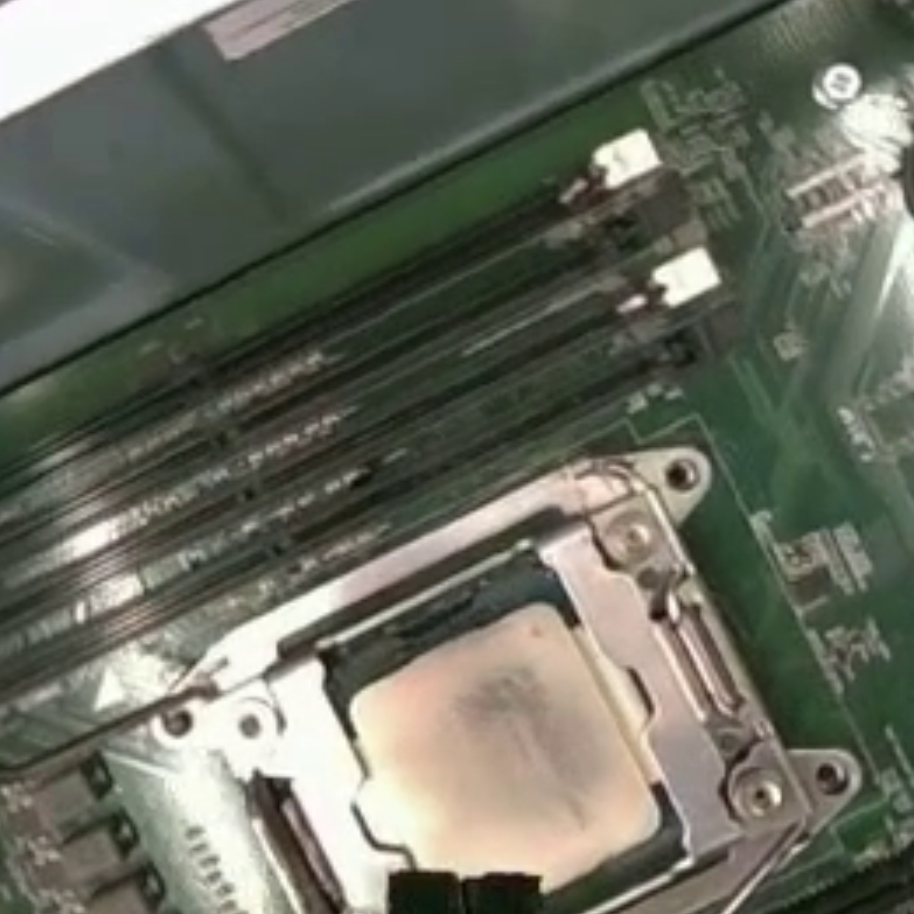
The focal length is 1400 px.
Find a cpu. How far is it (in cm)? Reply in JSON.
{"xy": [499, 740], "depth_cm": 22.4}
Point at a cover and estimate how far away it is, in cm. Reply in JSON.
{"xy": [688, 635], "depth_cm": 22.5}
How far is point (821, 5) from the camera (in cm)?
23.1
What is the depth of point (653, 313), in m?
0.23
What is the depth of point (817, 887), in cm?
23.0
